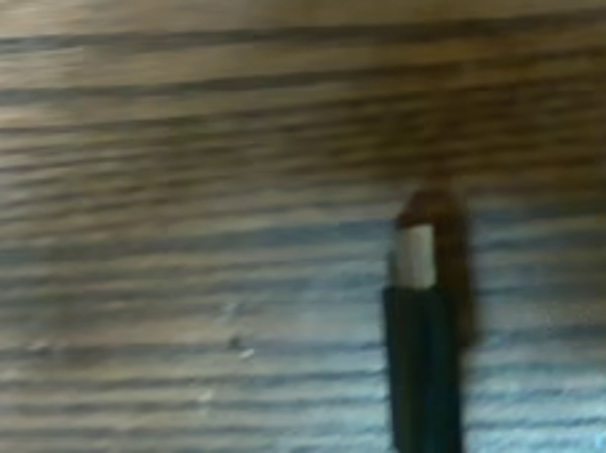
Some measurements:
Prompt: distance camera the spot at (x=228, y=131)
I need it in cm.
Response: Around 10.9 centimetres.

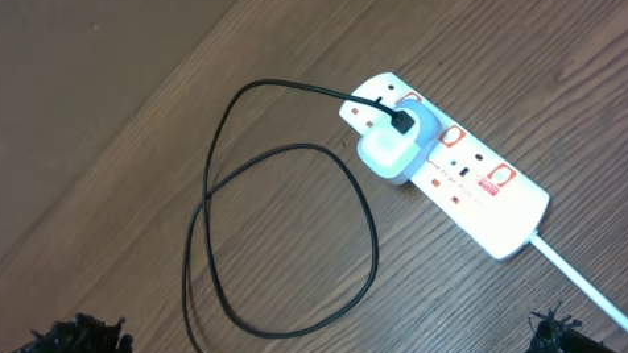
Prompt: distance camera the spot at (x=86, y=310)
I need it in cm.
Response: Around 54.1 centimetres.

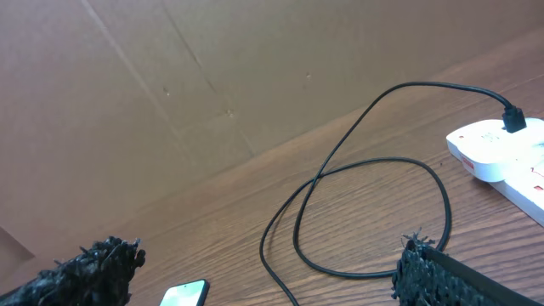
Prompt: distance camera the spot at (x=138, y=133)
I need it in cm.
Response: Around 66.7 centimetres.

